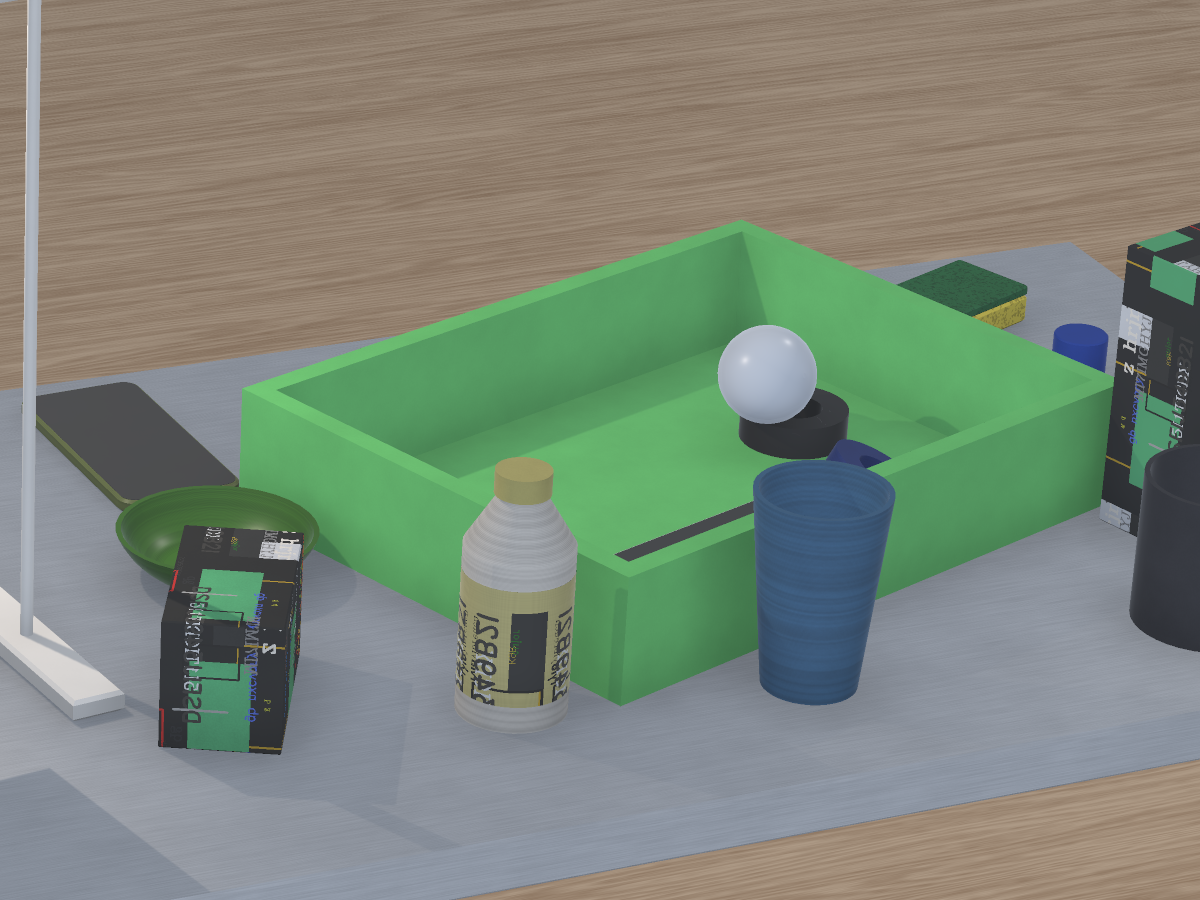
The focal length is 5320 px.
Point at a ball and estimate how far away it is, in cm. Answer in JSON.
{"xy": [767, 374], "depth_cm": 302.1}
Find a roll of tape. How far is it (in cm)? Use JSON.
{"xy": [801, 430], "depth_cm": 305.1}
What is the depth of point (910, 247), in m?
5.16
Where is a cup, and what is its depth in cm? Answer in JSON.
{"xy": [817, 575], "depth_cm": 274.8}
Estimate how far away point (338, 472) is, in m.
2.89
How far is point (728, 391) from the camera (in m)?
3.04
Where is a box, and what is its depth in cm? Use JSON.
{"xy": [230, 640], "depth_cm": 267.8}
